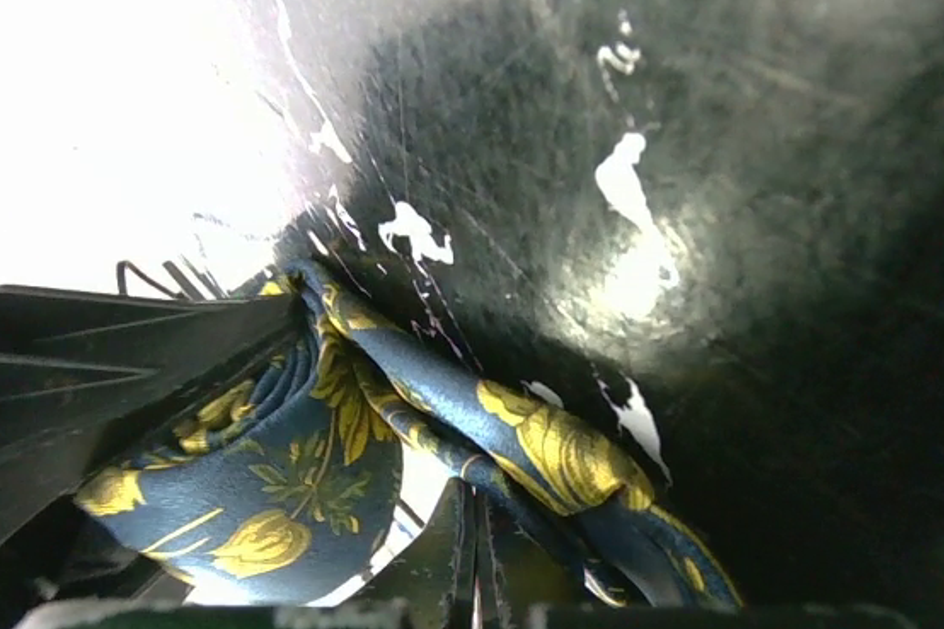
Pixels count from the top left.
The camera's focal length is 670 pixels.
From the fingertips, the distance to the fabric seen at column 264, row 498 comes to 4.6cm.
